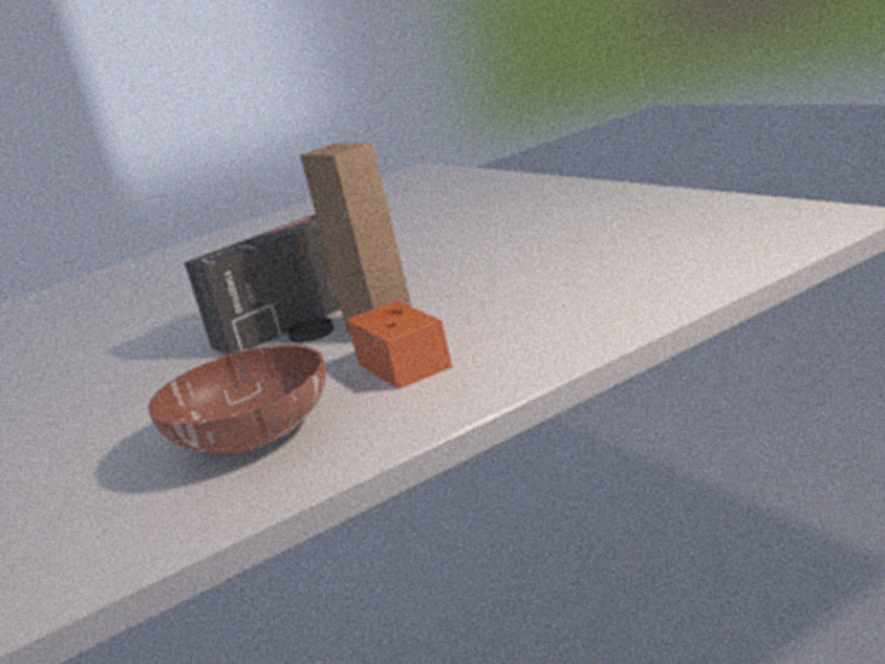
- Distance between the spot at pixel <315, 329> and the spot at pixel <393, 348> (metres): 0.267
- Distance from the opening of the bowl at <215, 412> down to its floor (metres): 0.057
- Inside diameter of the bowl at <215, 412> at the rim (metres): 0.167
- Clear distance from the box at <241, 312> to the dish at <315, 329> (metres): 0.009
